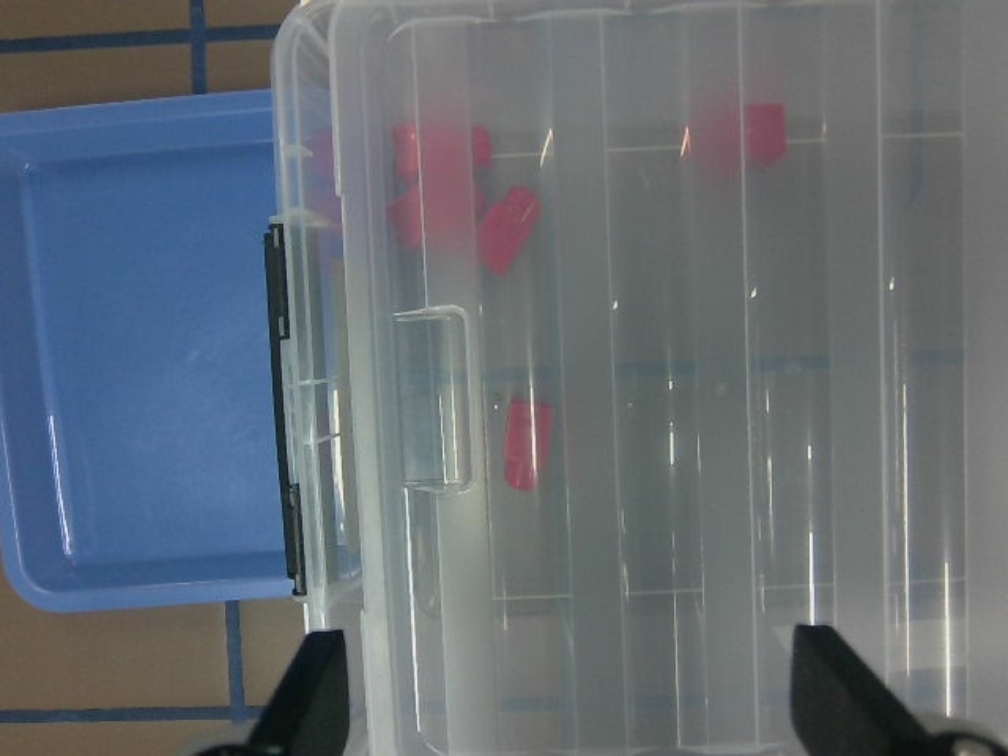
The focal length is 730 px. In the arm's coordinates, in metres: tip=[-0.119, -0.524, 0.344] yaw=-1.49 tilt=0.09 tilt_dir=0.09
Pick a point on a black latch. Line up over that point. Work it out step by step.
Black latch: pixel (284, 408)
Where the gripper would land: (531, 451)
Gap right in the image ≈ -0.113 m
Gap up in the image ≈ 0.043 m
Image right, in the arm's axes = (cos(yaw), sin(yaw)) = (cos(-1.49), sin(-1.49)) = (0.081, -0.997)
Image up, in the arm's axes = (-sin(yaw), cos(yaw)) = (0.997, 0.081)
Move = gap right * image right + gap up * image up = -0.113 * (0.081, -0.997) + 0.043 * (0.997, 0.081) = (0.034, 0.116) m
New position = tip + move = (-0.119, -0.524) + (0.034, 0.116) = (-0.085, -0.408) m
Length of the move = sqrt(0.034^2 + 0.116^2) = 0.121 m
Already lined up (within 0.02 m)? 0.121 >= 0.02, so no
